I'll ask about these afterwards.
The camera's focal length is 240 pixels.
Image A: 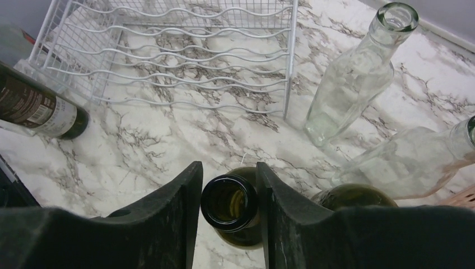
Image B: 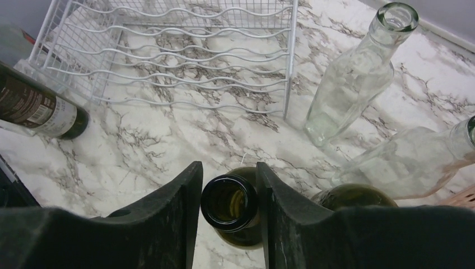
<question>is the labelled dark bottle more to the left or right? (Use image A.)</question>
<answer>Left</answer>
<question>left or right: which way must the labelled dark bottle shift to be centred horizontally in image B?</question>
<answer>Right</answer>
